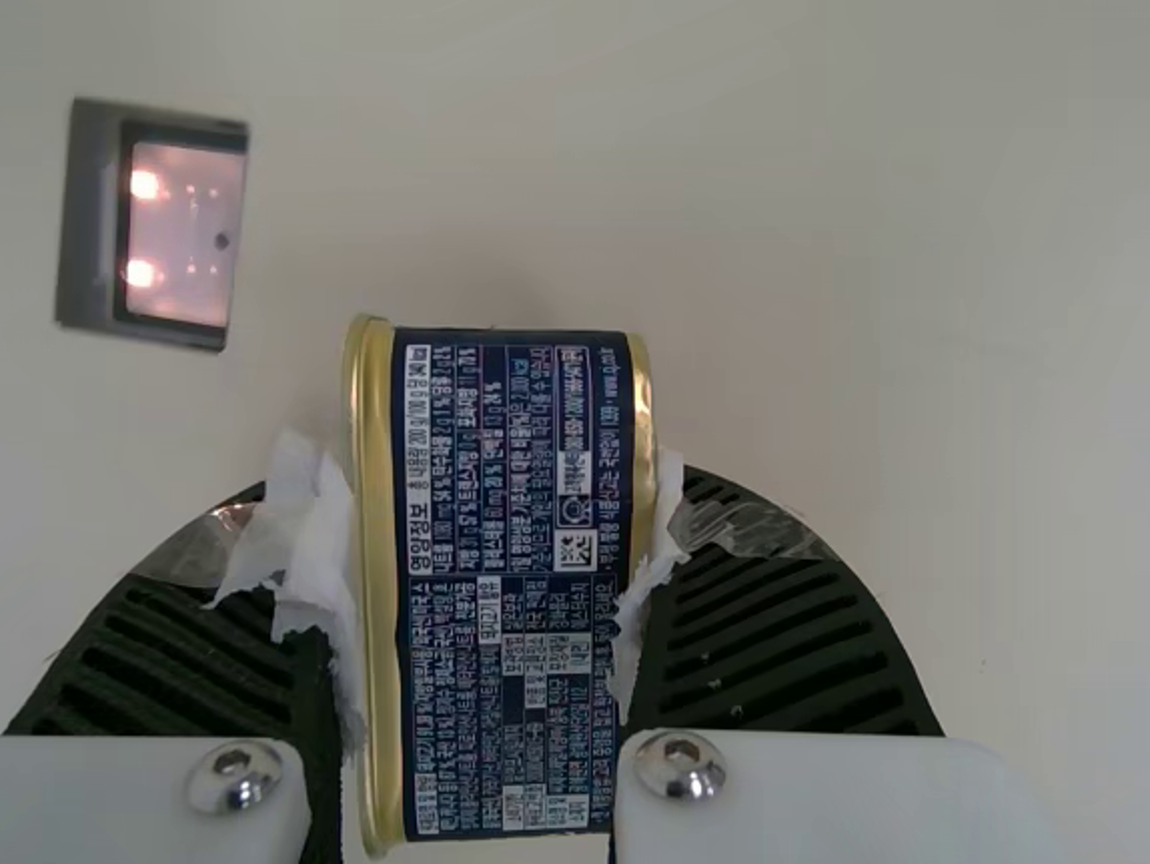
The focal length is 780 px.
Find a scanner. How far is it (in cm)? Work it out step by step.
Pixel: (177, 231)
Opposite edges: (134, 337), (163, 111)
Size in pixels = √((163 - 134)² + (337 - 111)²) = 228 px
Physical size ≈ 6.3 cm
Distance from the camera = focal length × physical size / size in pixels = 780 × 6.3 / 228 = 21.6 cm
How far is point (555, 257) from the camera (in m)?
0.211
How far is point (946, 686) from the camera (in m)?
0.221
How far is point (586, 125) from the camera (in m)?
0.207
